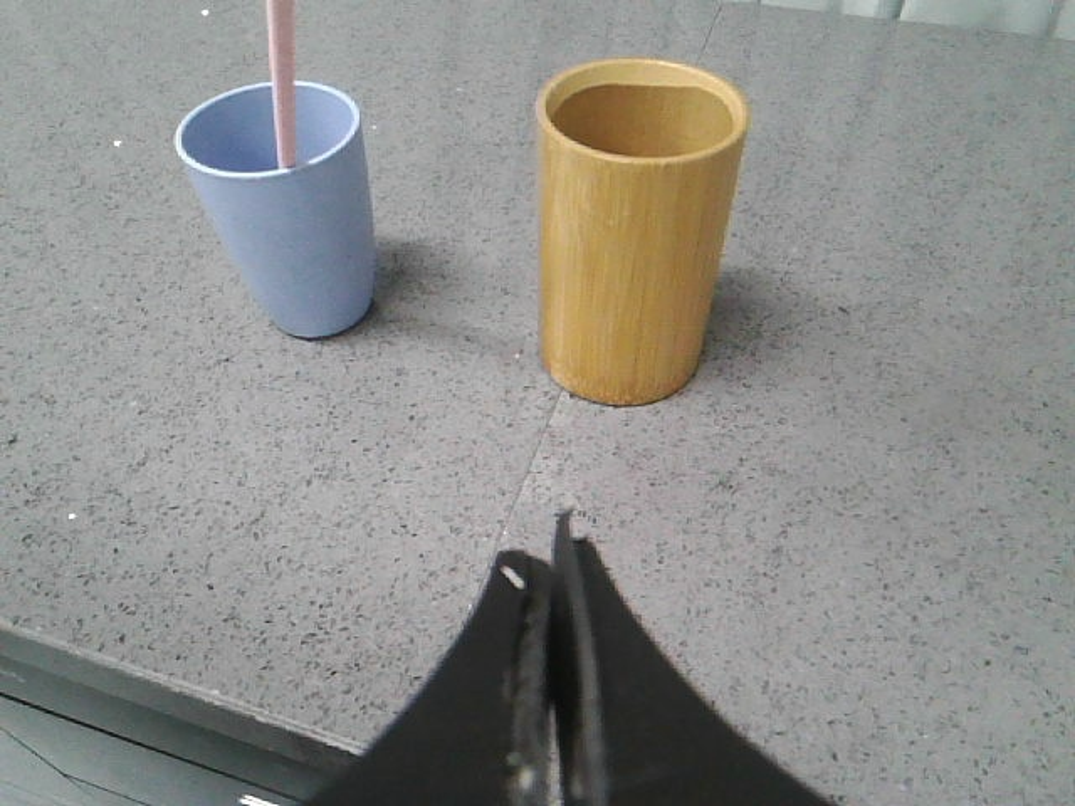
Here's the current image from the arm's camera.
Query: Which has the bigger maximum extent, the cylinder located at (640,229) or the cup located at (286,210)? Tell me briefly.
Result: The cylinder, I'd say.
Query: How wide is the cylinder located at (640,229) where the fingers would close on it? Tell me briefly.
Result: 7.6 cm wide.
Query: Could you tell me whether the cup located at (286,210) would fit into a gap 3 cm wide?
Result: no
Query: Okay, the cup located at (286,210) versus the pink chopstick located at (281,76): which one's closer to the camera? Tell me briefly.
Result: The pink chopstick, I think.
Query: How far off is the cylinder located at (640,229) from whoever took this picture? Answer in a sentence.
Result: The camera is 31.5 cm from the cylinder located at (640,229).
